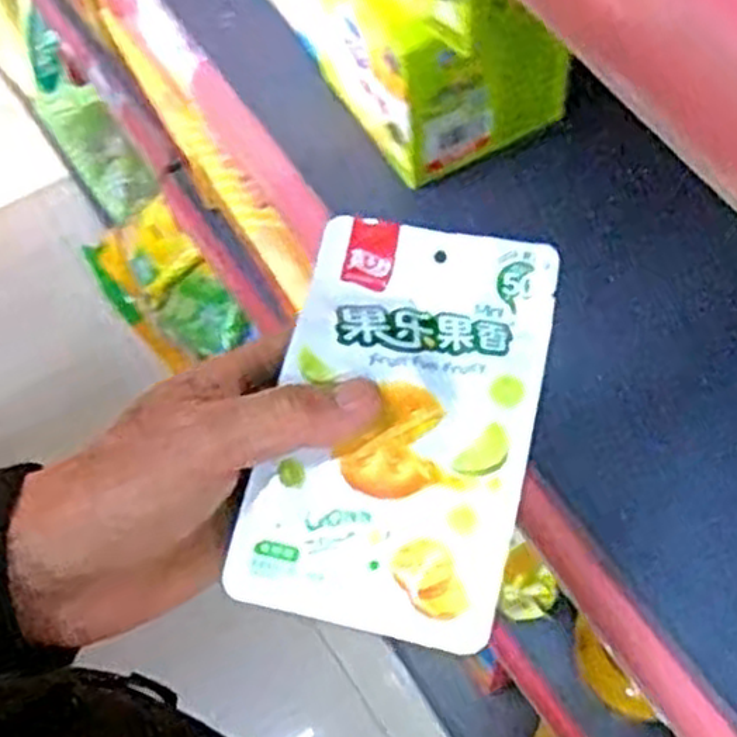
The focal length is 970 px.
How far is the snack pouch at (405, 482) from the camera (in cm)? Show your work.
Opposite edges: (446, 230), (347, 628)
Real span ≈ 15.2 cm
Span in the image = √((446 - 347)² + (628 - 230)²) = 410 px
Depth = focal length × real span / span in the image = 970 × 15.2 / 410 = 36.0 cm
